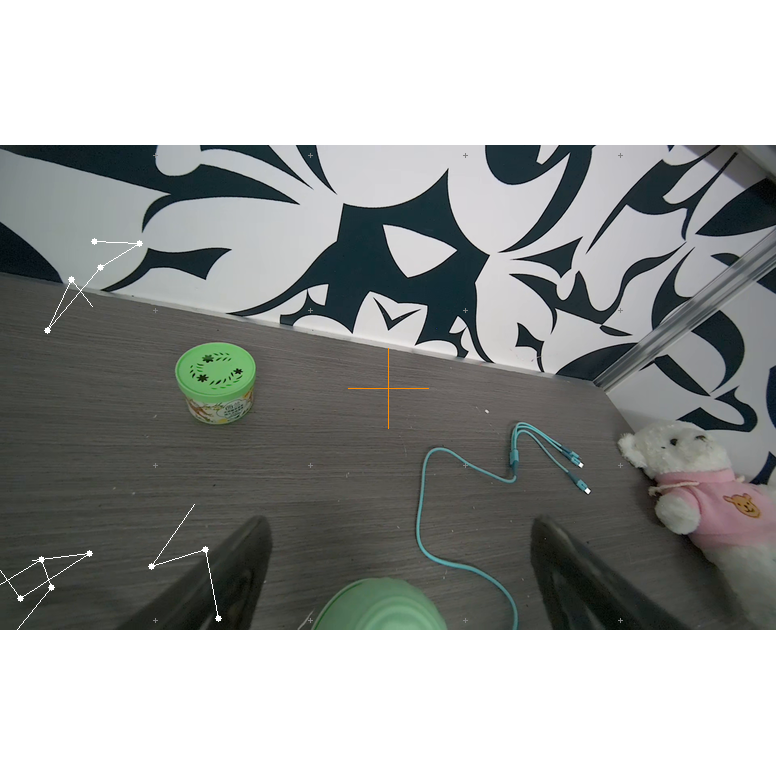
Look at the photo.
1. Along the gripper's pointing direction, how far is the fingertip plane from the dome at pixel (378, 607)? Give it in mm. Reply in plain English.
Approximately 17 mm.
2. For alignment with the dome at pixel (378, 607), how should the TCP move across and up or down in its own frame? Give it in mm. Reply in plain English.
Roughly 10 mm to the left and 83 mm down.
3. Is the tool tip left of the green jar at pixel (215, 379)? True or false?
false
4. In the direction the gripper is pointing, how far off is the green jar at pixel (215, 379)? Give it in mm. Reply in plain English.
Around 174 mm forward.
